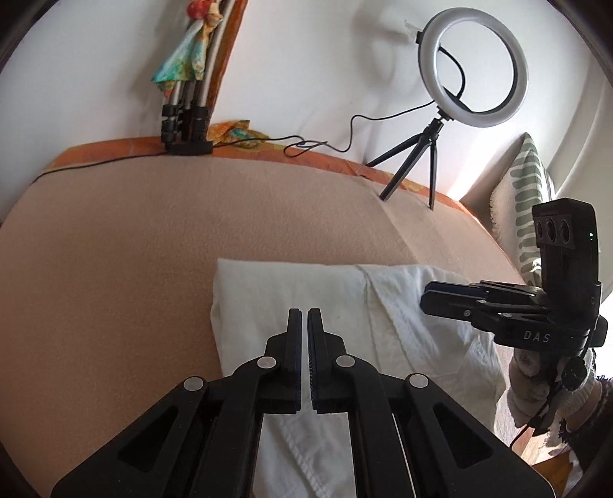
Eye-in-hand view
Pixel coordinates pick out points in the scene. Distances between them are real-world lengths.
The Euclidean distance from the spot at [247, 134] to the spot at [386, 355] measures 39.7cm.
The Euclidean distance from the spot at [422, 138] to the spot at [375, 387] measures 45.3cm.
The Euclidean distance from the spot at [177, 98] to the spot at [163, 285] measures 28.2cm.
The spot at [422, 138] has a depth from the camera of 36.8cm.
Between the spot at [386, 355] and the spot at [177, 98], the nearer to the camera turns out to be the spot at [386, 355].
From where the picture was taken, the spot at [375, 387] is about 6.2cm away.
